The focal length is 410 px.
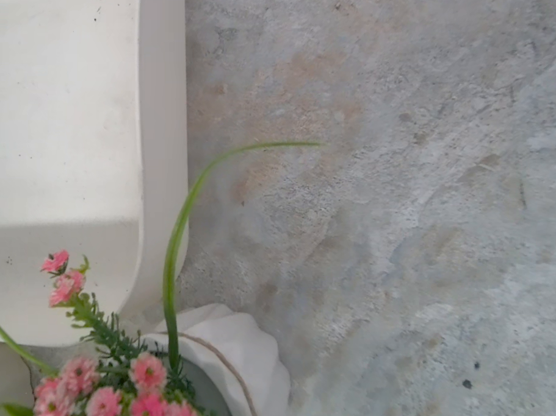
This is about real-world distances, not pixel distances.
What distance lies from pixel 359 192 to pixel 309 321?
0.076 metres

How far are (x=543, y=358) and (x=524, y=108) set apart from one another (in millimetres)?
119

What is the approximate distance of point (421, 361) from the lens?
0.235m

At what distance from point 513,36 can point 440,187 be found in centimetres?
8.2

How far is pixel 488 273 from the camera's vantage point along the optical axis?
0.763 feet

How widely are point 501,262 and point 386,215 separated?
0.060 m

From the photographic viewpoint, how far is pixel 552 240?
229mm

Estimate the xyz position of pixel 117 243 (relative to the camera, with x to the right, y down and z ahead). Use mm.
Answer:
(-111, 23, 268)

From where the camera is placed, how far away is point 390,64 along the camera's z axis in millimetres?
248

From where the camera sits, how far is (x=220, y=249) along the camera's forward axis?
10.18 inches

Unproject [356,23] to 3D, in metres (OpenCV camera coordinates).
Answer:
(0.044, -0.102, 0.253)

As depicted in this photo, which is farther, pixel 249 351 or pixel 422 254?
pixel 422 254

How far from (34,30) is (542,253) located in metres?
0.355

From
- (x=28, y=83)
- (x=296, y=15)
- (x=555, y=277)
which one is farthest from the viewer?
(x=28, y=83)

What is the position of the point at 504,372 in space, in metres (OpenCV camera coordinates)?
(0.113, 0.079, 0.228)

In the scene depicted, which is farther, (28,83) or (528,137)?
(28,83)

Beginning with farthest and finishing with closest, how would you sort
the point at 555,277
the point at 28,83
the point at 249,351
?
the point at 28,83
the point at 555,277
the point at 249,351

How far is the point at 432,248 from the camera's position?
0.781 ft

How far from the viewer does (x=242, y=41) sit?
0.265 m

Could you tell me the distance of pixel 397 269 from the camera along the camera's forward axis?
241 millimetres

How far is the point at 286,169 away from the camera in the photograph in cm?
25.5

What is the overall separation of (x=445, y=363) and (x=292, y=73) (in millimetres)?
176
